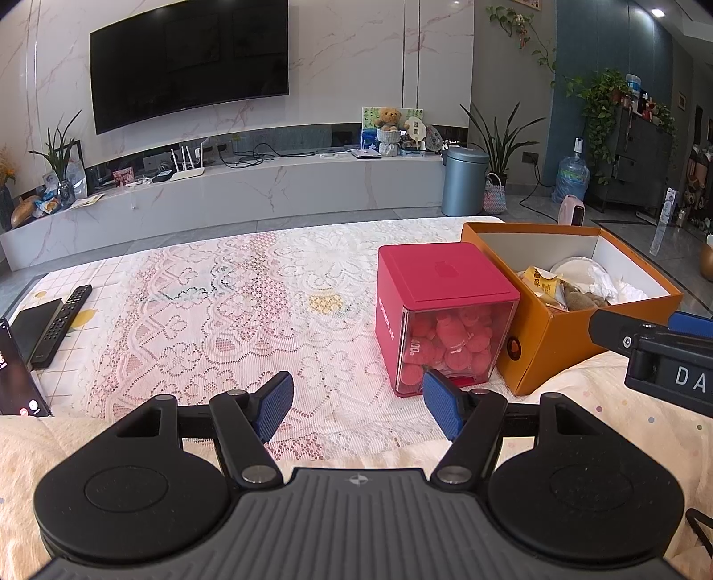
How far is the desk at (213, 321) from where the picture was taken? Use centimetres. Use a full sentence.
Looking through the camera, the desk at (213, 321) is about 42.9 cm away.
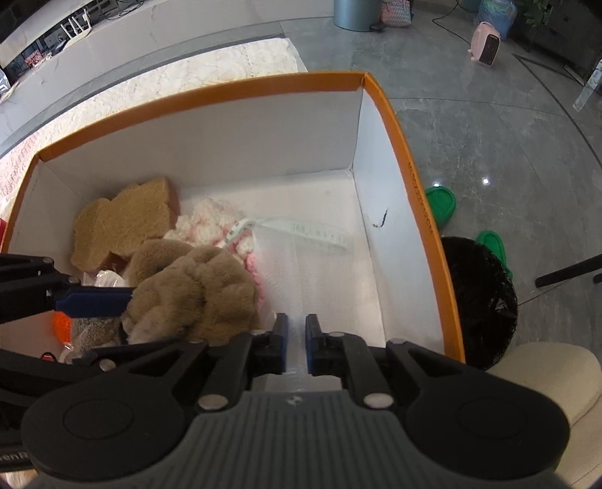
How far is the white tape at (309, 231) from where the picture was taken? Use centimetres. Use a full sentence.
Looking through the camera, the white tape at (309, 231) is about 22.9 cm away.
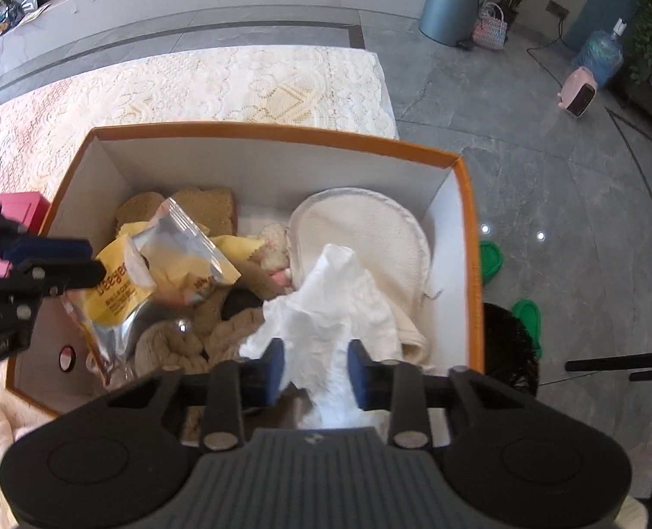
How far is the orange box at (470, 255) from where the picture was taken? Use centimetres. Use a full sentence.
Looking through the camera, the orange box at (470, 255) is about 18.7 cm away.
